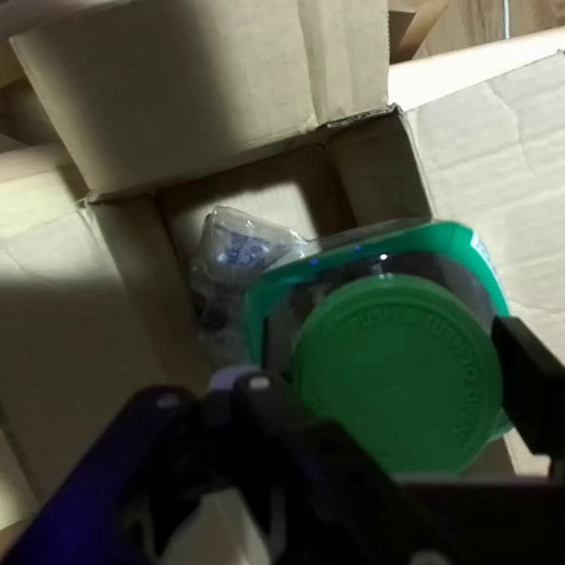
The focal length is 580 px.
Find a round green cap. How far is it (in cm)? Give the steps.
Pixel: (395, 362)
Opposite edges: (323, 302), (489, 439)
Apparent span = sqrt((489 - 323)**2 + (439 - 302)**2) = 215 px
Actual span ~ 5.5 cm
Depth = focal length * actual span / apparent span = 580 * 5.5 / 215 = 14.8 cm
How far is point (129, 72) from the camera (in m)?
0.245
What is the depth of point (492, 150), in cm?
28.8
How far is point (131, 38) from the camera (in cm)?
23.6
